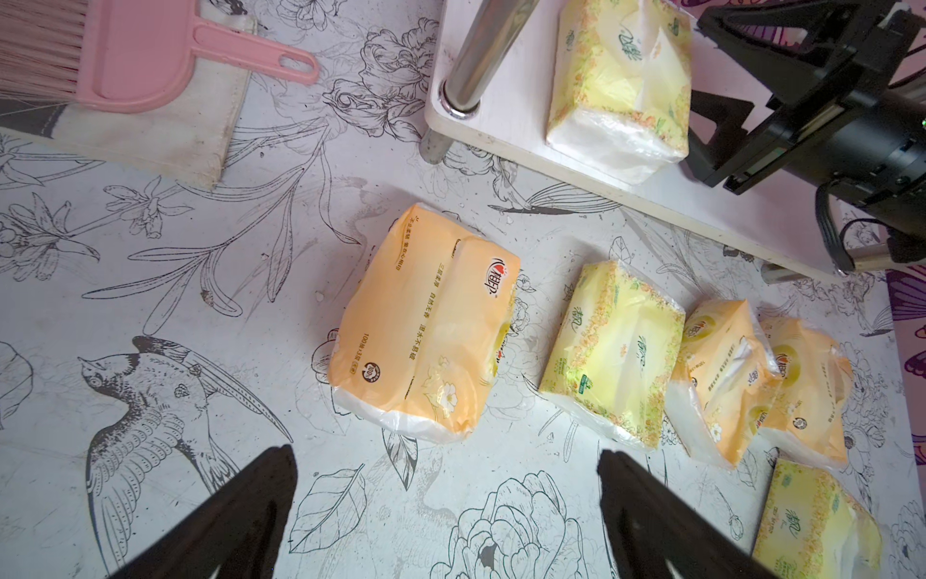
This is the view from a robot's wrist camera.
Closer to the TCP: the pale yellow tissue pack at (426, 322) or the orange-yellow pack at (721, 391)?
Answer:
The pale yellow tissue pack.
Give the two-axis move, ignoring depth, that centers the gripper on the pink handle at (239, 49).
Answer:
Left: 150 mm and up: 124 mm.
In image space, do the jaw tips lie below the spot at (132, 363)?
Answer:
Yes.
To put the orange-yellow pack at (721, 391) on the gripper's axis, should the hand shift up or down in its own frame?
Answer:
Down.
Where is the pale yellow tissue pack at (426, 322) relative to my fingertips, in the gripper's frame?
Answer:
Left: 14 mm, down: 26 mm and forward: 112 mm.
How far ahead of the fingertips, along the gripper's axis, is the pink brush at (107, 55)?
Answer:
178 mm.
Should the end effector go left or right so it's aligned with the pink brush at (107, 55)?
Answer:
Left.
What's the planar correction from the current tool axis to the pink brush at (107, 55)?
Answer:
Left: 212 mm and up: 116 mm.
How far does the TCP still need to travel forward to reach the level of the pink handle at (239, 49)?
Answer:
217 mm.
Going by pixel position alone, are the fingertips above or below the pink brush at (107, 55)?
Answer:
Below.
